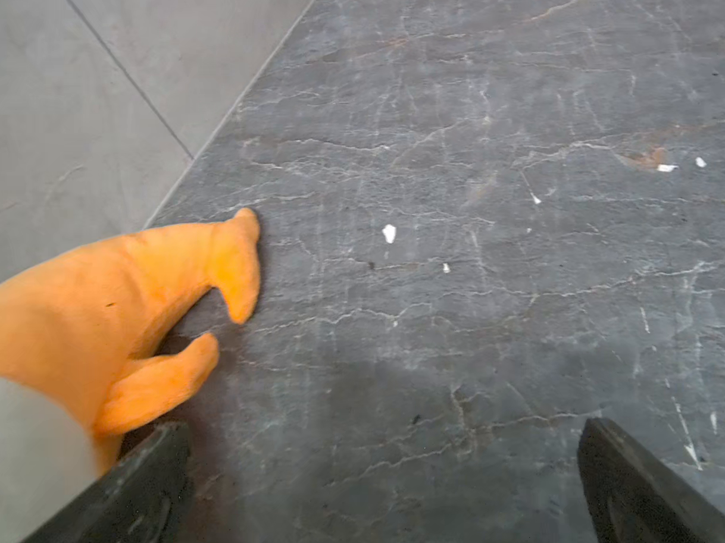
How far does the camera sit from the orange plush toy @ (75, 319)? 0.138 m
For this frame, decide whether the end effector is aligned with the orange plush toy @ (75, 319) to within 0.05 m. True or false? false
